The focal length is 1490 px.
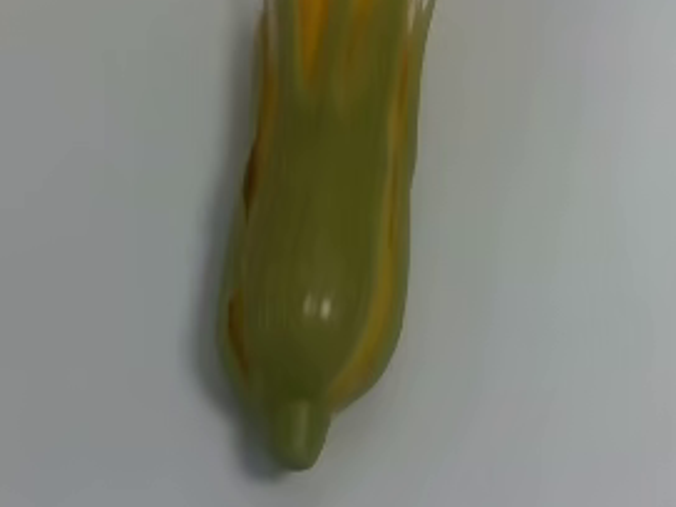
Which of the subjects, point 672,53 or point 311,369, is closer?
point 311,369

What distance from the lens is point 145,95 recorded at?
463 mm

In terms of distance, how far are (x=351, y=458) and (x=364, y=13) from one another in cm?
12.5

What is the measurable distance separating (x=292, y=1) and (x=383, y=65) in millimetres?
38

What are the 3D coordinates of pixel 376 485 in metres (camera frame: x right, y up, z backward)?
(0.010, -0.061, -0.396)

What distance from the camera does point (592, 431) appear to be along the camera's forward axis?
405 millimetres

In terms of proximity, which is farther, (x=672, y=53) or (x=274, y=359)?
(x=672, y=53)

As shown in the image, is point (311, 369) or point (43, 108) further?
point (43, 108)

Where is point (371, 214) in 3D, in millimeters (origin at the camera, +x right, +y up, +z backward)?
(9, 10, -391)

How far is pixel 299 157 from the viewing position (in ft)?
1.302

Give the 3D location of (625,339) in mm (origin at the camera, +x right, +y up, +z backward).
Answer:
(81, -24, -420)

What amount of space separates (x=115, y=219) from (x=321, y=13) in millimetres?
85

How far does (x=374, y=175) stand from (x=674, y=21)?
0.144 metres

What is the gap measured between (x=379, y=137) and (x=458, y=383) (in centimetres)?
7.1

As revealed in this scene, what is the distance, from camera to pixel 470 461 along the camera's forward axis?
1.311 feet

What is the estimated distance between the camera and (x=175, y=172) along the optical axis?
44.8 centimetres

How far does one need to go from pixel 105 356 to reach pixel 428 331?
0.089 m

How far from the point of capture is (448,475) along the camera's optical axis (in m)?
0.397

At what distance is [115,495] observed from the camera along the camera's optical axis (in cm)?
39.5

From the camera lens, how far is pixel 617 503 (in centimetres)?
39.3

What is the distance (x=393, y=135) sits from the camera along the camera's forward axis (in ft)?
1.345
